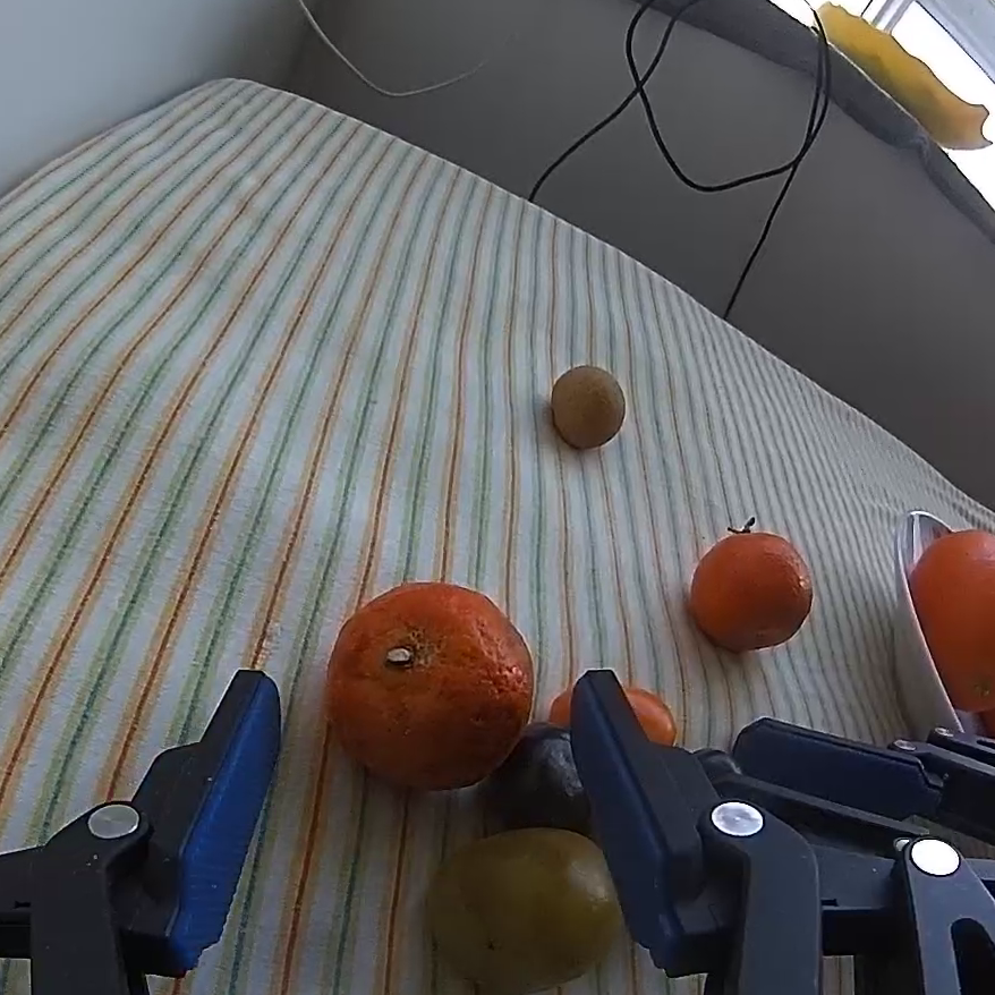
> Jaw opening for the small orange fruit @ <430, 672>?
3.5 cm.
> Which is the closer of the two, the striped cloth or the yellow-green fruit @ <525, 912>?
The yellow-green fruit.
